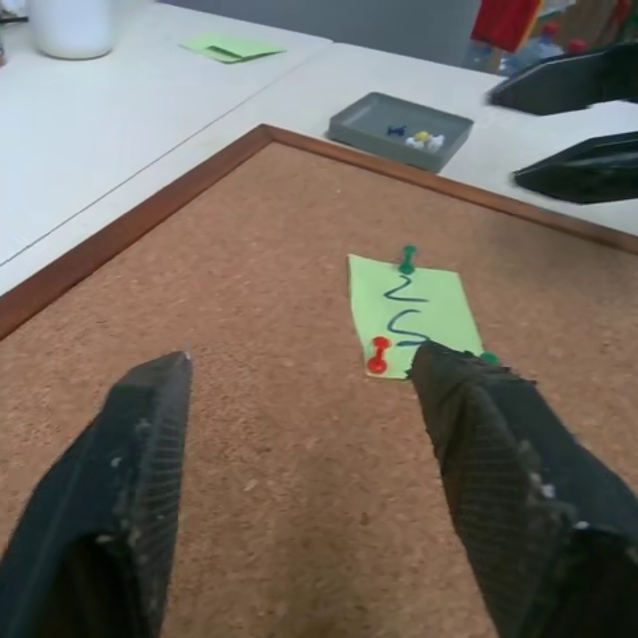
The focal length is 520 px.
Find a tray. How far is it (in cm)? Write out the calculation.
Pixel: (367, 124)
Endpoints: (339, 113), (460, 148)
Size in pixels = √((460 - 339)² + (148 - 113)²) = 126 px
True size ≈ 9.4 cm
Depth = focal length × true size / size in pixels = 520 × 9.4 / 126 = 38.8 cm
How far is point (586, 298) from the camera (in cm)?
24.6
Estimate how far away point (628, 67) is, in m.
0.236
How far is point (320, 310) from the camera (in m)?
0.222
